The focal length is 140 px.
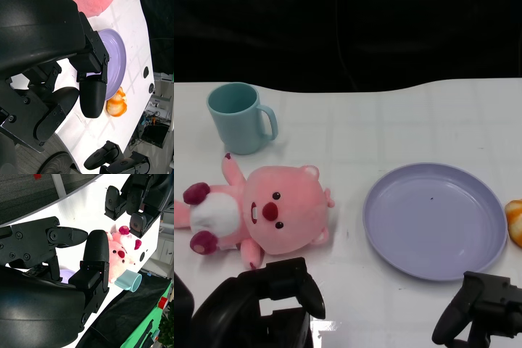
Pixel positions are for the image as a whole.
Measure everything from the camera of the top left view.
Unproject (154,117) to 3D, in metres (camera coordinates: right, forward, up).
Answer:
(1.280, 2.699, -0.574)

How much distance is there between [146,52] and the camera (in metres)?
0.64

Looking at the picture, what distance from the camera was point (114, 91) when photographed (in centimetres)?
45.9

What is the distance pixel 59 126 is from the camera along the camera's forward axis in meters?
0.34

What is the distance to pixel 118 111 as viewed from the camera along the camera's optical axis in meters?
0.46

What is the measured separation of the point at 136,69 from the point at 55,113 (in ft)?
1.80

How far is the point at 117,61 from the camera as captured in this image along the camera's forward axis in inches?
18.06

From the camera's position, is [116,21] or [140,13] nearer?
[116,21]

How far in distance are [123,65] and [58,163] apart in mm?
1188

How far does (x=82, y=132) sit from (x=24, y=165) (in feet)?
2.96

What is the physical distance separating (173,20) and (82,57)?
0.87m

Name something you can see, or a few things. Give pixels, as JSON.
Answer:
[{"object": "doll", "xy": [93, 7]}]

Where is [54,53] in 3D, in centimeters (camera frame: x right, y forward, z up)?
(-1.6, 7.2, 1.7)

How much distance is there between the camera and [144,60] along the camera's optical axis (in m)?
0.64

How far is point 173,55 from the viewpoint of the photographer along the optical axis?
2.987 feet

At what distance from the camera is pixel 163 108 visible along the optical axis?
2.54 meters

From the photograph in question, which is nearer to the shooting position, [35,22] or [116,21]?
[35,22]

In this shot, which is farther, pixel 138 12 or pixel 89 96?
pixel 138 12
